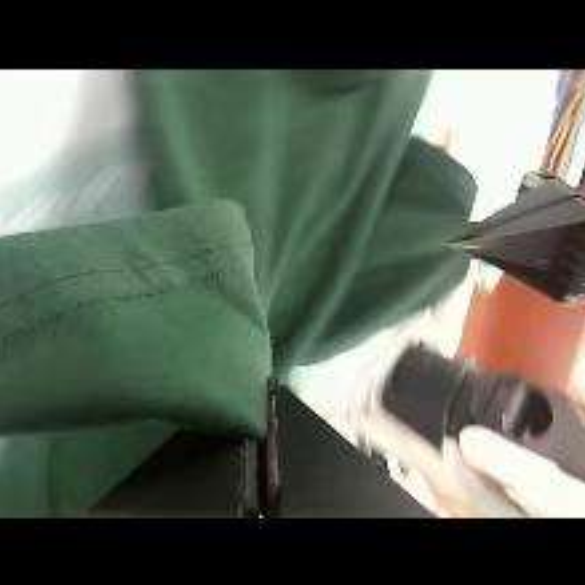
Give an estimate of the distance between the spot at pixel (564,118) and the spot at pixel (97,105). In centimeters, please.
About 98.5 centimeters.
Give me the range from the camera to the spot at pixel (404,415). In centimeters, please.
About 67.1 centimeters.
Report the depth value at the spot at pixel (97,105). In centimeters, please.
About 25.9 centimeters.
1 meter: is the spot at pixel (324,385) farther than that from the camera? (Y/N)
N.
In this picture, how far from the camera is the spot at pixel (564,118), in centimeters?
About 106.7 centimeters.
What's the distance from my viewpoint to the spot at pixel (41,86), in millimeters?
About 234 millimeters.
